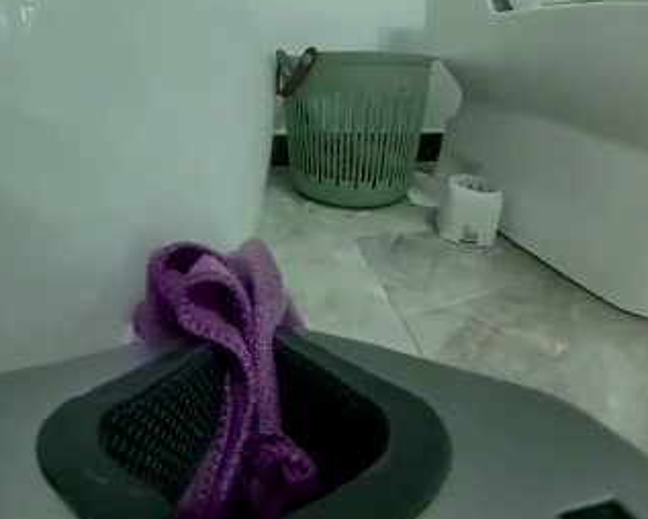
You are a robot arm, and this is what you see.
Operator: Straight-line distance, the spot at (297, 107) to the spot at (469, 274), in centimeters?
Robot: The 3D distance between the spot at (297, 107) and the spot at (469, 274) comes to 42.7 centimeters.
Operator: For the log: distance between the spot at (510, 287) and the spot at (309, 350), in centimeters?
Robot: The actual distance between the spot at (510, 287) and the spot at (309, 350) is close to 47.9 centimeters.
Operator: Camera distance of the spot at (469, 274), in centimeters?
Robot: The distance between the lens and the spot at (469, 274) is 50.0 centimeters.
Operator: From where this photo was taken, how far away is the spot at (182, 381), in centimeters?
Robot: The camera's distance to the spot at (182, 381) comes out to 7.9 centimeters.
Operator: Work out how far the spot at (266, 360) is from the spot at (514, 58). (Unit: centimeters)
Robot: A straight line from the spot at (266, 360) to the spot at (514, 58) would be 57.9 centimeters long.
Operator: Depth reading at the spot at (510, 287), in centimeters?
Robot: The camera depth at the spot at (510, 287) is 47.8 centimeters.
